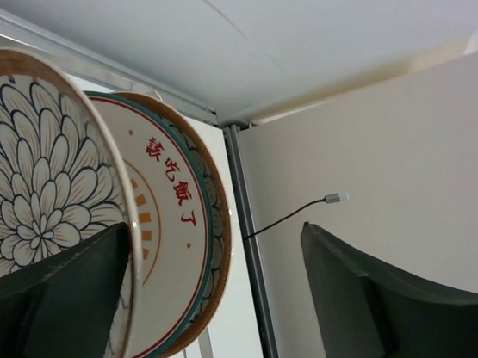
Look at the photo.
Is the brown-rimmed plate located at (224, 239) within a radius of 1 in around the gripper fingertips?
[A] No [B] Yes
[A] No
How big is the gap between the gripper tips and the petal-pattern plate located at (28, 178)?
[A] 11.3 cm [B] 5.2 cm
[A] 11.3 cm
